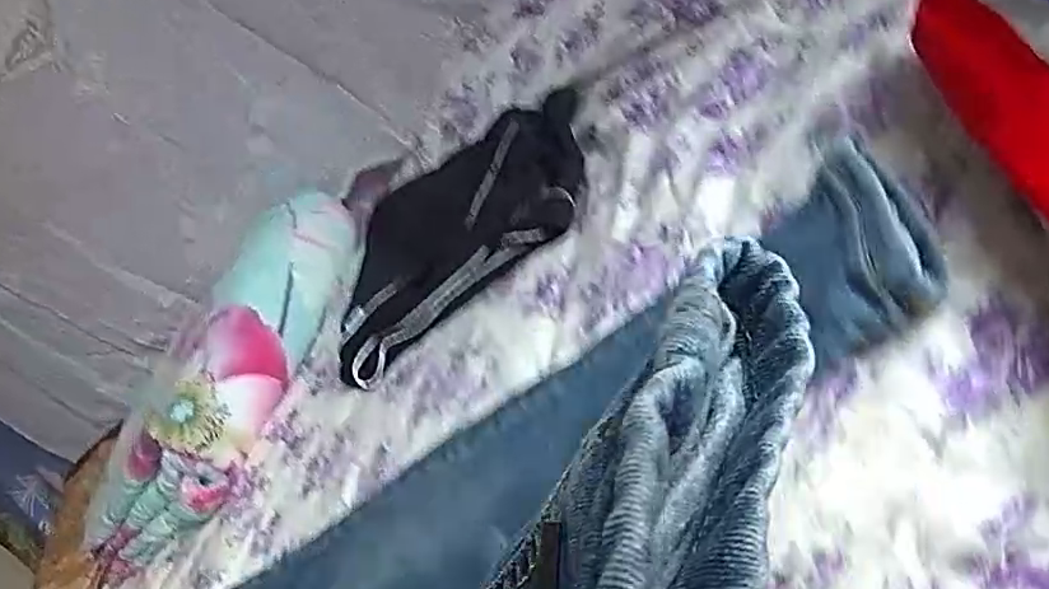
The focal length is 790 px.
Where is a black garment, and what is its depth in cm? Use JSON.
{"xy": [457, 225], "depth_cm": 61.6}
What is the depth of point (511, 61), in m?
0.73
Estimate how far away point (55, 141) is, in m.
0.92
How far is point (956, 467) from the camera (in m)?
0.20
